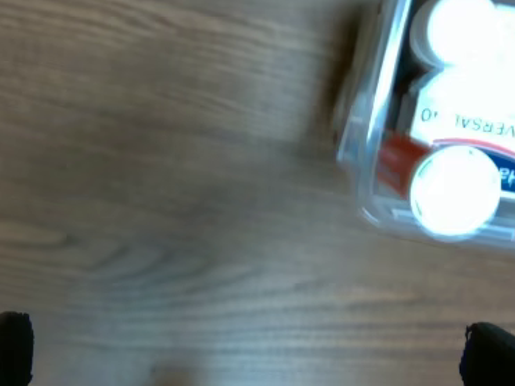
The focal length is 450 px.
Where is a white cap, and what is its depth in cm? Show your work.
Position in the image: (456, 182)
Opposite edges: (455, 146), (455, 239)
Size in the image = 239 - 146 = 93 px
Physical size ≈ 3.5 cm
Distance from the camera = focal length · physical size / size in the image = 450 · 3.5 / 93 = 16.9 cm
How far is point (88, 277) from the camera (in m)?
0.315
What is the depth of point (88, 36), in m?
0.284
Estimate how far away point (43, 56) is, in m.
0.286
